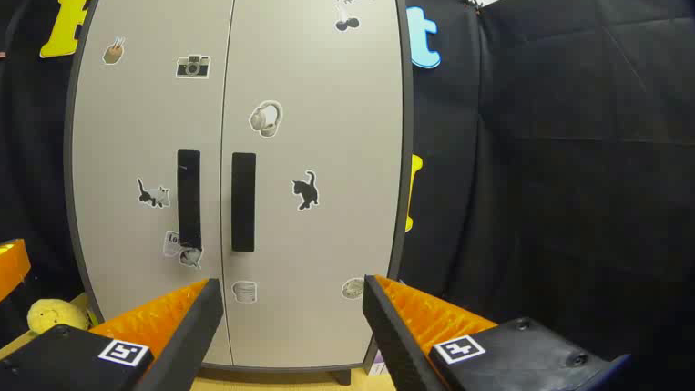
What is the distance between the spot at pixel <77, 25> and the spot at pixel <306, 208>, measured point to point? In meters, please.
~0.92 m
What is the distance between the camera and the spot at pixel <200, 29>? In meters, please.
~0.30 m
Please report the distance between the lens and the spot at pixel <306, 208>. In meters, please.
~0.38 m
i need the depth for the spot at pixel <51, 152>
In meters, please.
~0.49 m
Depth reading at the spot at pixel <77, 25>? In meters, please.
~0.43 m
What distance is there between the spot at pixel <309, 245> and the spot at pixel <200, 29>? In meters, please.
~0.37 m
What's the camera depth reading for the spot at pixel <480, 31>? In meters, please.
~0.88 m
